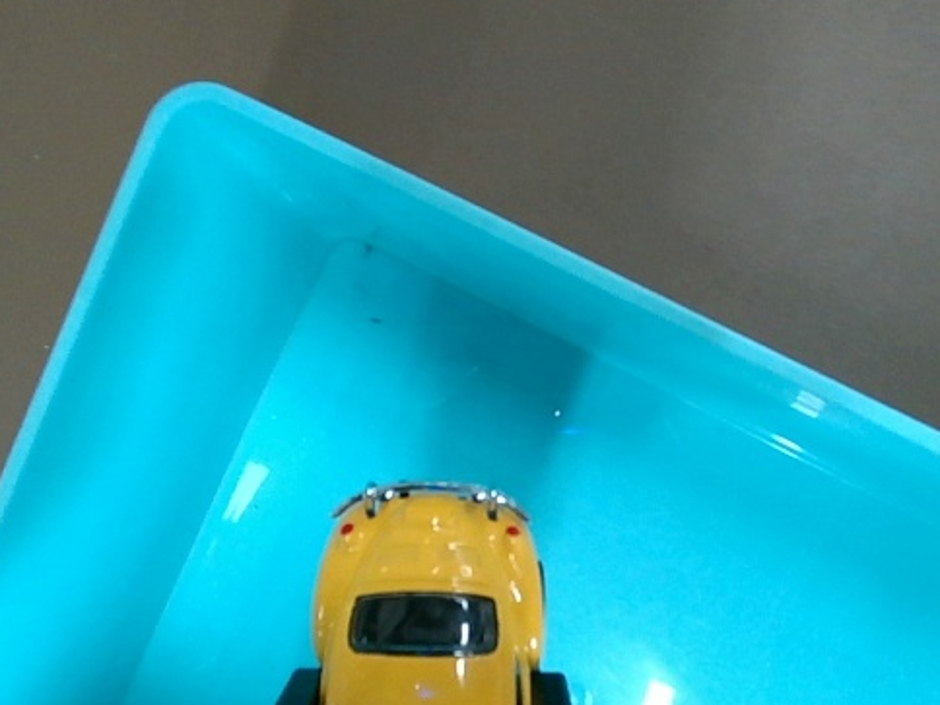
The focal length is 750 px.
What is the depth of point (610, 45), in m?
0.253
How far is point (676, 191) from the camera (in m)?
0.252
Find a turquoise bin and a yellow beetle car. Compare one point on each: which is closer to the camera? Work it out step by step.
Turquoise bin: pixel (847, 608), depth ≈ 25.0 cm
Yellow beetle car: pixel (428, 603), depth ≈ 13.7 cm
Comparison: 13.7 < 25.0
Answer: yellow beetle car
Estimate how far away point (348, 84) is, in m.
0.266
